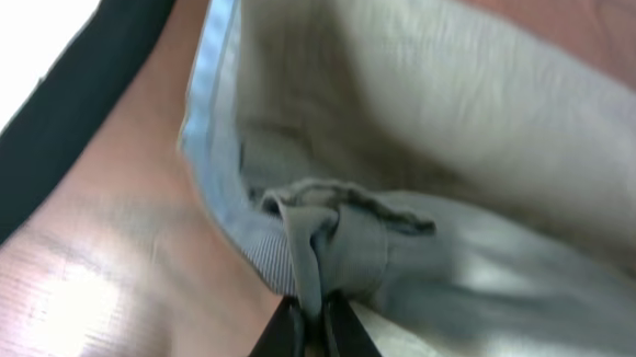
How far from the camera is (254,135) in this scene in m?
0.268

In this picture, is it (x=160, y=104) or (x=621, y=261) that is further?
(x=621, y=261)

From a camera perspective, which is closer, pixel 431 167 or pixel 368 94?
pixel 368 94

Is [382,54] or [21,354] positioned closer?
[21,354]

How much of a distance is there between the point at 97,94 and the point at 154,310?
0.511ft

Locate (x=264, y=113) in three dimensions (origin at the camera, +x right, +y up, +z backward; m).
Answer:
(-0.041, 0.050, -0.272)

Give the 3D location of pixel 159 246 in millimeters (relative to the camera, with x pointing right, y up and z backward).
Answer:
(-115, -50, -255)

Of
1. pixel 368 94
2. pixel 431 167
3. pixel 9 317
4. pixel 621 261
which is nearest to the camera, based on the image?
pixel 9 317

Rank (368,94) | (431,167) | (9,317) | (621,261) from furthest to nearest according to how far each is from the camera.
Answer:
(621,261) → (431,167) → (368,94) → (9,317)

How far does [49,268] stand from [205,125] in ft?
0.460

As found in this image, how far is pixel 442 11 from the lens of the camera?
13.19 inches

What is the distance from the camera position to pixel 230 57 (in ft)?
0.865

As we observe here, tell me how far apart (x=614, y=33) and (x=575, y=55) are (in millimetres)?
79

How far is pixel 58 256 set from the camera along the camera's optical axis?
233mm

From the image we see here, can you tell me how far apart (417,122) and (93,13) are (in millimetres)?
263

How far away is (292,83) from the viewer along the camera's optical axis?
0.282 m

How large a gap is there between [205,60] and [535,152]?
346mm

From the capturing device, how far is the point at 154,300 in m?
0.254

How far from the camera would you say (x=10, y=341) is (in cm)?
22.4

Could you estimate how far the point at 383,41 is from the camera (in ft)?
1.015

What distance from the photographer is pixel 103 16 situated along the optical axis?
0.234 meters

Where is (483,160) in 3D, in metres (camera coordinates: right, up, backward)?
(0.164, 0.018, -0.356)

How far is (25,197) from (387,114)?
10.76 inches
